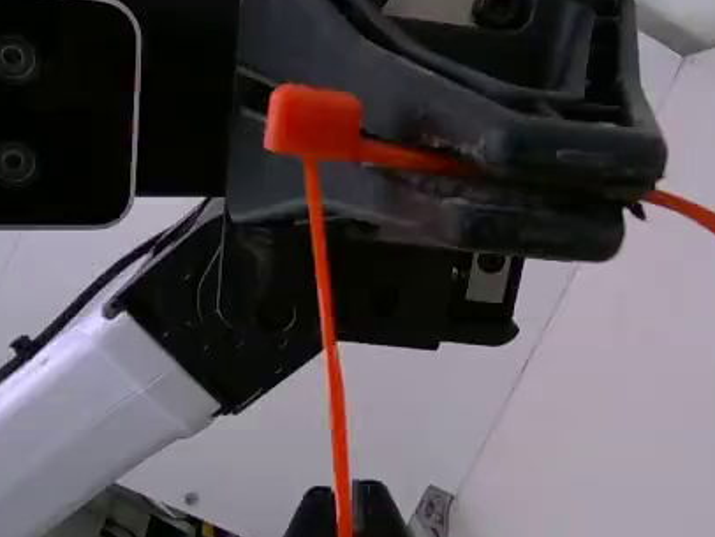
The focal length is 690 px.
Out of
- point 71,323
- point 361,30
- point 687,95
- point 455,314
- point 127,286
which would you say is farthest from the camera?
point 687,95

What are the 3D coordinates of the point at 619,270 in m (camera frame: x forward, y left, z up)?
(0.760, -0.286, -0.002)

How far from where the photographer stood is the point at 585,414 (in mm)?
689

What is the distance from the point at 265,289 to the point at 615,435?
1.905 feet

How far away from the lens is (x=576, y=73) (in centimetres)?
9.9

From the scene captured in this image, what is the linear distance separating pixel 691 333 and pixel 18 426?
0.549m

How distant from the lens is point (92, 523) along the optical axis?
5.561 feet

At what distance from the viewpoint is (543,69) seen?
110 mm

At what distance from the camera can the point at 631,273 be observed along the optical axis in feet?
2.410

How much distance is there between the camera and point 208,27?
0.139 metres

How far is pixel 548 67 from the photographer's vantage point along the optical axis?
110 millimetres

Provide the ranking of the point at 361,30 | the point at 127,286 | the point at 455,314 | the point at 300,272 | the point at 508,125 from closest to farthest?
1. the point at 508,125
2. the point at 361,30
3. the point at 300,272
4. the point at 455,314
5. the point at 127,286

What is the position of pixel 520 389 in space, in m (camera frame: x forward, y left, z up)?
(0.836, -0.196, -0.147)

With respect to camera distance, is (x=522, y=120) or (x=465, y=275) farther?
(x=465, y=275)

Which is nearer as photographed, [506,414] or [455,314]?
[455,314]

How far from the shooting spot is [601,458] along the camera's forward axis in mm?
637

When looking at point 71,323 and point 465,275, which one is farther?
point 71,323

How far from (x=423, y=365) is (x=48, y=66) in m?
0.749

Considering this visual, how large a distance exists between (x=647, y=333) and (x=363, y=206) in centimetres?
64.9

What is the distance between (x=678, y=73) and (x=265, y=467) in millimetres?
693

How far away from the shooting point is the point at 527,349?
849 mm

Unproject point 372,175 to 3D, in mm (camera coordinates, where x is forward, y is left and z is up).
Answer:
(76, -2, 10)

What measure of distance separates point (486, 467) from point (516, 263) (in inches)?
28.29
